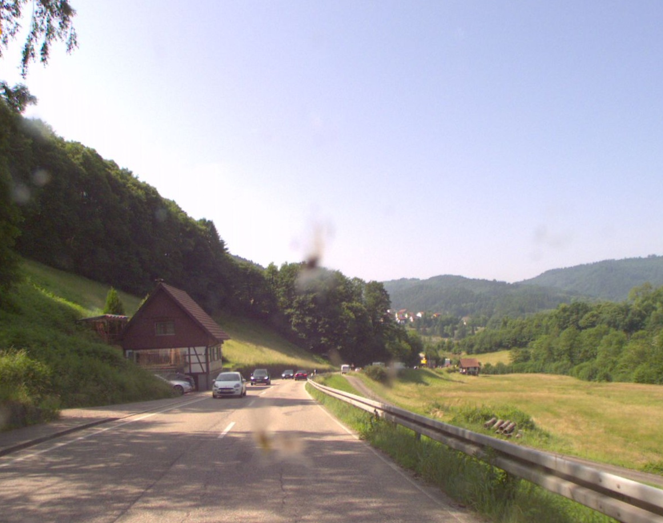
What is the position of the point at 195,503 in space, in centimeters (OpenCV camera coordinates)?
(-161, 277, 597)

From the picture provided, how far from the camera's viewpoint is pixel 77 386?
22427 millimetres

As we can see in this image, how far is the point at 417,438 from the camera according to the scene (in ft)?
31.6

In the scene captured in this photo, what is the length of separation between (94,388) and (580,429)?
67.6 meters

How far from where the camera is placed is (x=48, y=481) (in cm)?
714

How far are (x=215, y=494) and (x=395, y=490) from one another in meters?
2.31

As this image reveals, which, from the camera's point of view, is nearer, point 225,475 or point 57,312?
point 225,475

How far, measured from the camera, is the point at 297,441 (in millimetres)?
11463

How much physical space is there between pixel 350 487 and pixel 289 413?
40.7ft

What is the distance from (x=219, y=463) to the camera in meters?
8.80

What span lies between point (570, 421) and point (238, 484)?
82392 mm

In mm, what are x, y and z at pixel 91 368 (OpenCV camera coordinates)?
(-11349, 4874, 24579)

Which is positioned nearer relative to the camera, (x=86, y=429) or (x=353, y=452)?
(x=353, y=452)

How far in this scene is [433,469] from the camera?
7330 millimetres

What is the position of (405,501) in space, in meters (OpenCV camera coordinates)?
(0.85, 2.76, 6.19)

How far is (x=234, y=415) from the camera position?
18453 mm

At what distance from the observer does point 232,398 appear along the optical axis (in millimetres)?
29724

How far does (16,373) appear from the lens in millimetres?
19505

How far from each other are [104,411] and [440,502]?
16.8m

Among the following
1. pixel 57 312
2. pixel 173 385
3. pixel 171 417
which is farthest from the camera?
pixel 57 312

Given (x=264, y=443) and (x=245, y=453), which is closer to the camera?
(x=245, y=453)

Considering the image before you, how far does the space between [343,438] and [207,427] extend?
4.47m

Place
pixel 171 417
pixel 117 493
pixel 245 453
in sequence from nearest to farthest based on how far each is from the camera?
pixel 117 493 < pixel 245 453 < pixel 171 417
